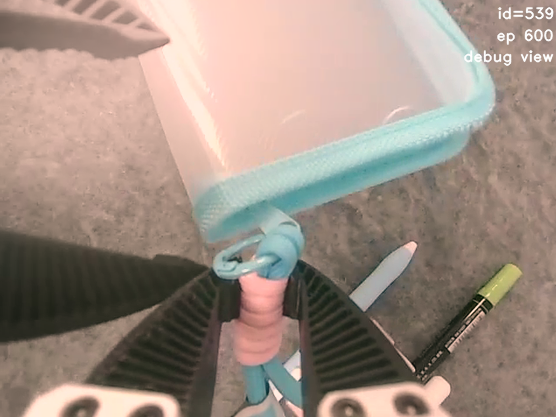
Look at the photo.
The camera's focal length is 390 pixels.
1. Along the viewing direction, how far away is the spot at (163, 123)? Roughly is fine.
20 centimeters
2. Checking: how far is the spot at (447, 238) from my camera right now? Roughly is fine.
22 centimeters
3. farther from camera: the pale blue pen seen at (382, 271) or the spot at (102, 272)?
the pale blue pen seen at (382, 271)
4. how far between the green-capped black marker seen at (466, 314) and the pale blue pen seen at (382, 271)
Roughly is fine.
5 centimeters
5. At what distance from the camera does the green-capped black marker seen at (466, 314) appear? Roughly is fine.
21 centimeters
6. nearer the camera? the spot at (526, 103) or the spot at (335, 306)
the spot at (335, 306)
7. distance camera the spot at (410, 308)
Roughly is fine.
21 centimeters
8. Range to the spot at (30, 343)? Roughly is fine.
19 centimeters
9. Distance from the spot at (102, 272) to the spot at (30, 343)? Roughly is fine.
12 centimeters
